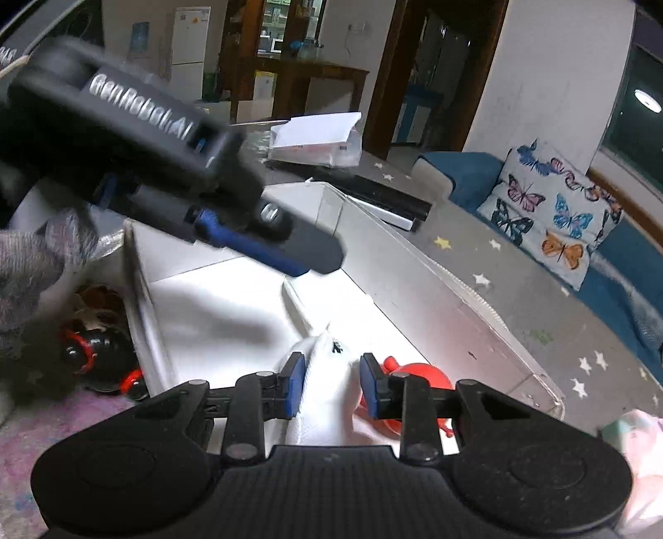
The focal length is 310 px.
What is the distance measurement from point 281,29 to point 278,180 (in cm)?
432.1

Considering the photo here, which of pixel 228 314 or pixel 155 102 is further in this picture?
pixel 228 314

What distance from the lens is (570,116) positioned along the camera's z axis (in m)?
1.147

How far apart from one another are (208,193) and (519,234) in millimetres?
1424

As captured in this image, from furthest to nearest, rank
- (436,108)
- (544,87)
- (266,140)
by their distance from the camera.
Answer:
1. (436,108)
2. (544,87)
3. (266,140)

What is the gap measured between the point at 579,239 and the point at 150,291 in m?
1.548

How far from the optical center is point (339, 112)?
2363 mm

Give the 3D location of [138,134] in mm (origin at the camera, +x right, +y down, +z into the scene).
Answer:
(-50, -40, 61)

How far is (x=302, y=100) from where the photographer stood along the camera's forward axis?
8.239 feet

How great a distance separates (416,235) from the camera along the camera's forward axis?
38.7cm

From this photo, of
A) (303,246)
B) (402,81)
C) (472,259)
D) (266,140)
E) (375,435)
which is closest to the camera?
(303,246)

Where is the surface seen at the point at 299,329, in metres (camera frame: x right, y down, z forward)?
(-0.025, 0.033, 0.239)

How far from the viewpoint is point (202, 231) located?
143 mm

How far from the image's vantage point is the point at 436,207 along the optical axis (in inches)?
18.53

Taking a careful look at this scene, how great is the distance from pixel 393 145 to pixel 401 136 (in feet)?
0.478

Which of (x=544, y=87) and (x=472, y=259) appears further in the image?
(x=544, y=87)

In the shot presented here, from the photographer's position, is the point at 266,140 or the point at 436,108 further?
the point at 436,108

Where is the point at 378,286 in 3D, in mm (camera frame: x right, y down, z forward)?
(41, -1, 267)

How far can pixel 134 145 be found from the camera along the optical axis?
63 millimetres

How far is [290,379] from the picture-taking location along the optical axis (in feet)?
0.357

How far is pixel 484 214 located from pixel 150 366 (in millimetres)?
1446

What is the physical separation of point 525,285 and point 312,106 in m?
2.789

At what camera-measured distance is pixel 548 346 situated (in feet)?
0.926
